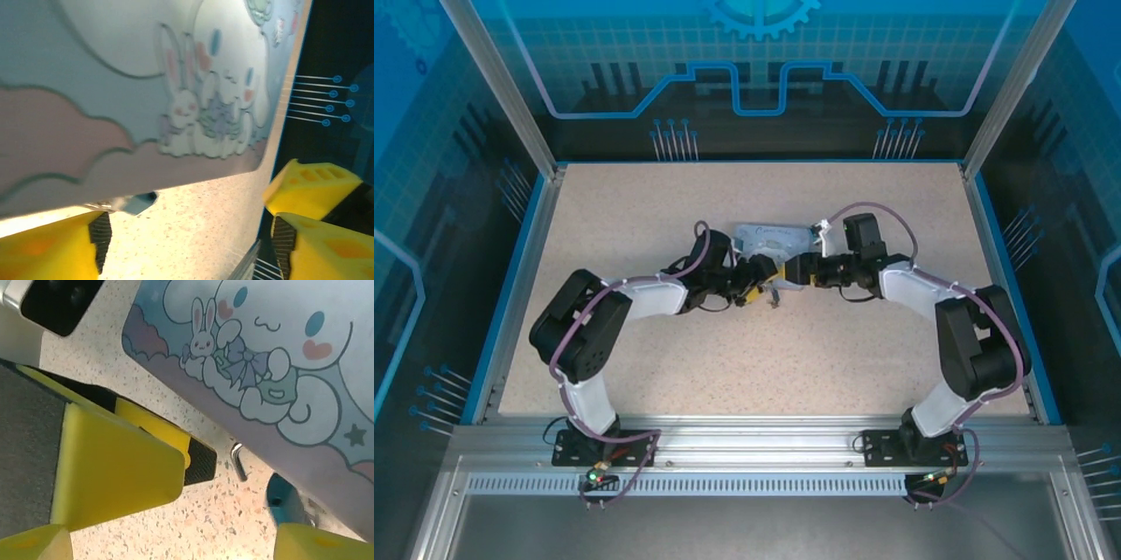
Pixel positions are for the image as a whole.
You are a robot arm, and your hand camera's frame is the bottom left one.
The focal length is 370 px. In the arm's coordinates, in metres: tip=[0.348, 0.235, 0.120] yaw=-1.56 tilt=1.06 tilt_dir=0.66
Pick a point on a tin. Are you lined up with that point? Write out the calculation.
Tin: at (352, 365)
Where the gripper would land if it went straight down: (260, 536)
Gap right in the picture: about 0.038 m
Gap up in the picture: about 0.047 m
Picture right, in the arm's axes = (cos(yaw), sin(yaw)) = (cos(-1.56), sin(-1.56)) = (0.011, -1.000)
Picture up, in the arm's axes = (-sin(yaw), cos(yaw)) = (1.000, 0.011)
Move = gap right * picture right + gap up * picture up = 0.038 * (0.011, -1.000) + 0.047 * (1.000, 0.011) = (0.047, -0.037) m
Target = tip + move = (0.348, 0.235) + (0.047, -0.037) = (0.395, 0.198) m
Length of the move = sqrt(0.047^2 + (-0.037)^2) = 0.060 m
Lined up (within 0.02 m)? 0.060 >= 0.02, so no
